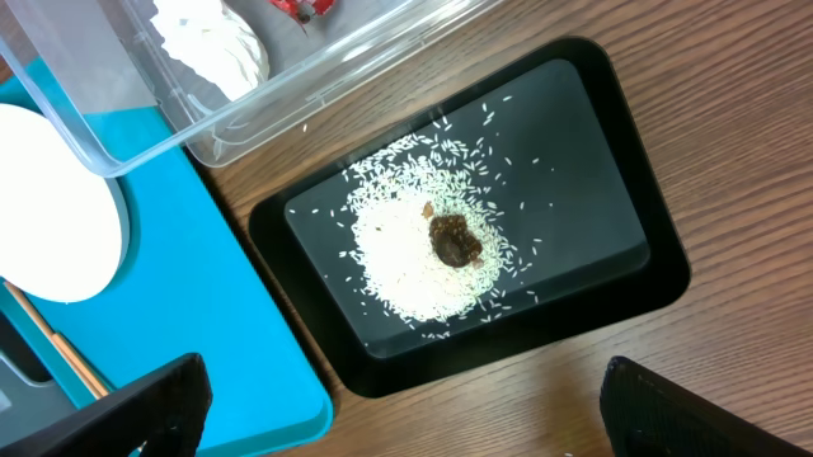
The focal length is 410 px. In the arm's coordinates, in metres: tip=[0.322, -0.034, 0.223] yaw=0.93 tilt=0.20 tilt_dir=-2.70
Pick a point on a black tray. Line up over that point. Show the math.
Black tray: at (607, 274)
Where the gripper would land: (457, 174)
Gap right in the picture ≈ 0.117 m
Gap up in the picture ≈ -0.072 m
Picture right, in the arm's axes = (cos(yaw), sin(yaw)) = (cos(0.93), sin(0.93)) = (0.598, 0.802)
Picture up, in the arm's axes = (-sin(yaw), cos(yaw)) = (-0.802, 0.598)
Move = gap right * picture right + gap up * picture up = 0.117 * (0.598, 0.802) + (-0.072) * (-0.802, 0.598) = (0.128, 0.051) m
New position = tip + move = (0.322, -0.034) + (0.128, 0.051) = (0.450, 0.017) m
Distance to move = sqrt(0.128^2 + 0.051^2) = 0.138 m
Already lined up (within 0.02 m)? 0.138 >= 0.02, so no
